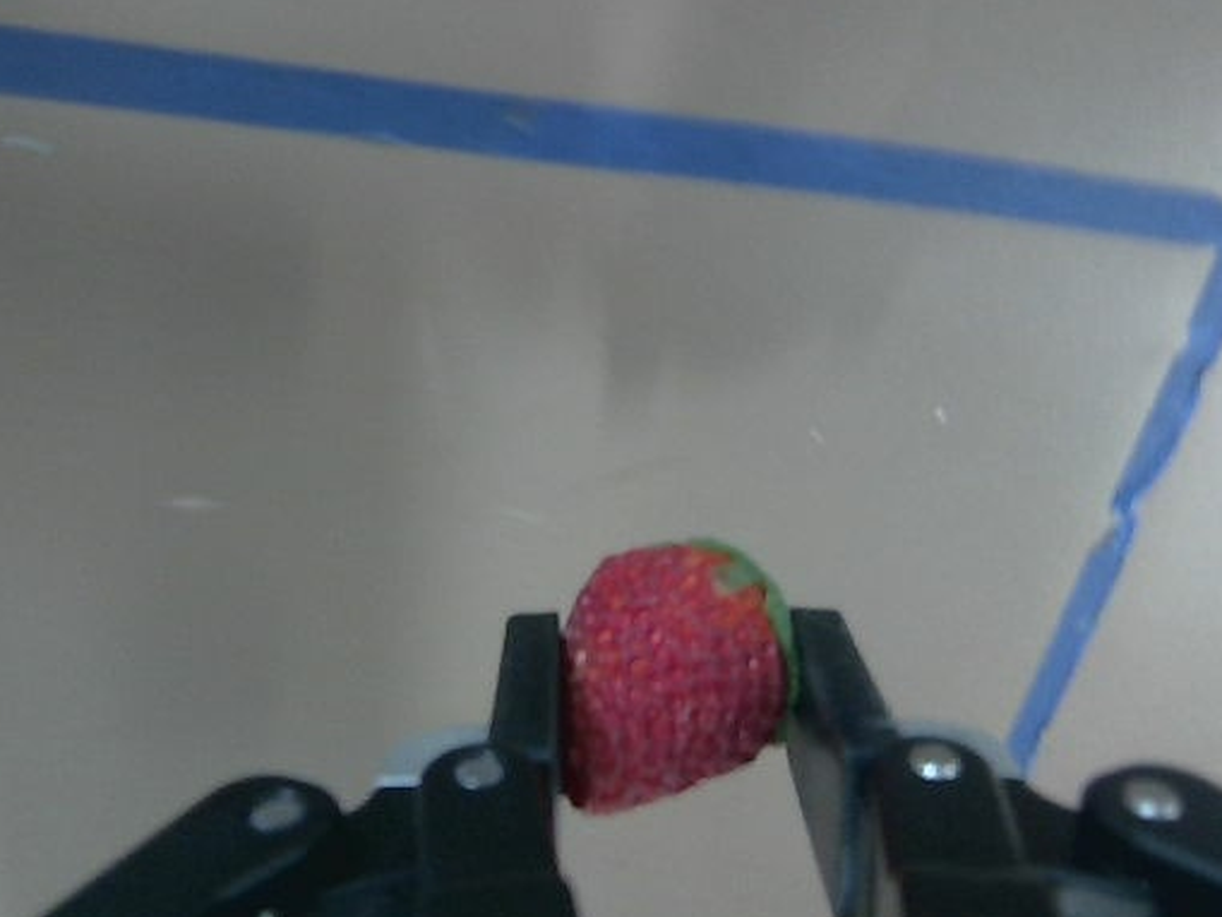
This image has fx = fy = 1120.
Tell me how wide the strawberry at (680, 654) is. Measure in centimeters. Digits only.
2.9
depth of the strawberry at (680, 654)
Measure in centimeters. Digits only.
13.4
